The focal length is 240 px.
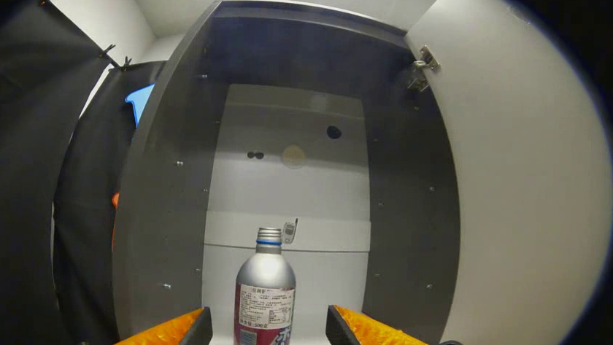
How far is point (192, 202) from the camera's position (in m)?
0.307

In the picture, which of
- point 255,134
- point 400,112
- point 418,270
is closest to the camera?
point 418,270

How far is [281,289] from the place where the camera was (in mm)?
180

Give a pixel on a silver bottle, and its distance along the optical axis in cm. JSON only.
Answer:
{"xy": [265, 306], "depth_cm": 16.9}

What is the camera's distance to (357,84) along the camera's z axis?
1.676ft

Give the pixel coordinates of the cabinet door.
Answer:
(527, 183)

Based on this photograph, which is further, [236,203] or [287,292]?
[236,203]

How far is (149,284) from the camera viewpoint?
0.505 ft

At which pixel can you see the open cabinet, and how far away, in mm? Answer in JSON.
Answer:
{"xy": [162, 197], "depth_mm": 201}

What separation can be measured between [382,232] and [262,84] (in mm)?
470

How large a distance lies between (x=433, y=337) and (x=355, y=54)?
1.727 feet

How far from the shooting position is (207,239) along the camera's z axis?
14.72 inches

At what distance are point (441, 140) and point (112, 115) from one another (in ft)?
3.191

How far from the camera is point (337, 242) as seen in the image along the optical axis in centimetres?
42.9

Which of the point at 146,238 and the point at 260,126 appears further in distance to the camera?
the point at 260,126

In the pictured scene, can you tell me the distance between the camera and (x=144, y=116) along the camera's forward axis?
0.167 meters

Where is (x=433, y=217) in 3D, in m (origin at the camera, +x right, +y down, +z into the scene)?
(0.173, 0.061, 0.276)

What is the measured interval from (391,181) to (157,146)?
368 mm

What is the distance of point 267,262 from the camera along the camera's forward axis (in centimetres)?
19.4

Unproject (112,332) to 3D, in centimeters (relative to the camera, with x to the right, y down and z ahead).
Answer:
(-58.2, 53.6, 35.1)
